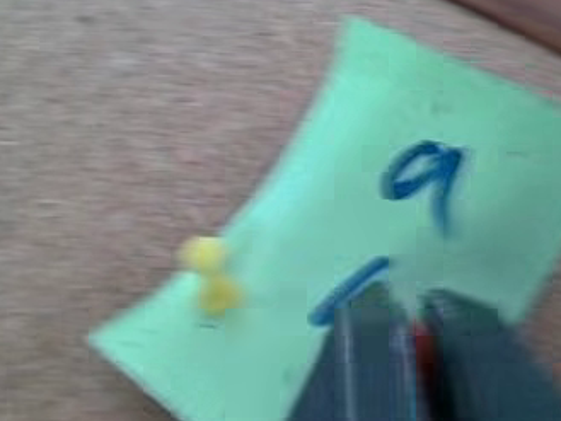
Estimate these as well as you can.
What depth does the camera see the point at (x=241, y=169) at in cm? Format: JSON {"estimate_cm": 13.4}
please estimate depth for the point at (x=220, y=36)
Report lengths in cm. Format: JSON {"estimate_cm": 16.1}
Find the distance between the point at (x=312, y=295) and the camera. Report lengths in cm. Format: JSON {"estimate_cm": 11.2}
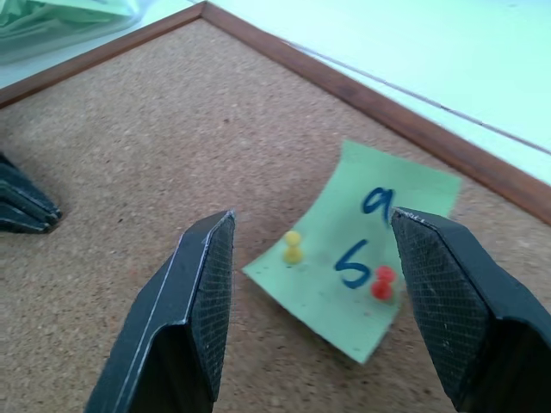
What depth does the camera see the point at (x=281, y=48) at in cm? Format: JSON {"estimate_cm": 22.2}
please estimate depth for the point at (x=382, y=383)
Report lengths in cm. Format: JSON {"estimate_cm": 10.9}
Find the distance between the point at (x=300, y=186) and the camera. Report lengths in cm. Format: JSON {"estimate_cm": 16.0}
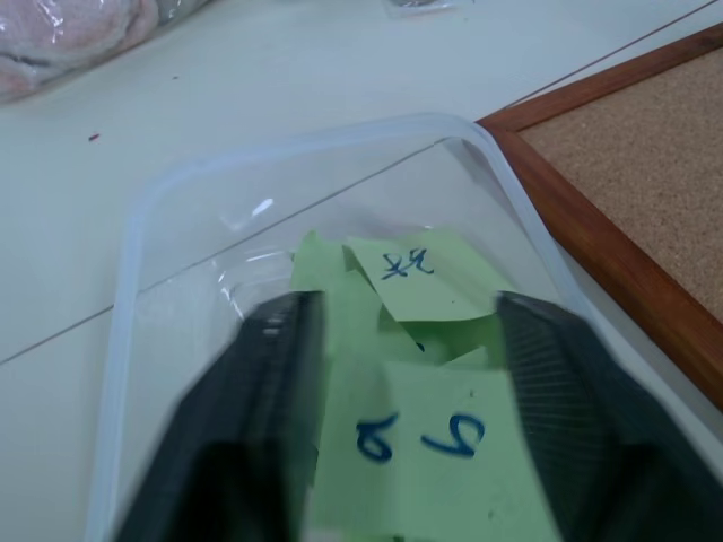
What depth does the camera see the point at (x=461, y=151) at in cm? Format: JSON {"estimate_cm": 25.0}
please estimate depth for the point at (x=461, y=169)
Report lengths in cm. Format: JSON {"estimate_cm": 24.2}
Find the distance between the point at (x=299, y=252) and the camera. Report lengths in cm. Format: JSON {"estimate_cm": 19.9}
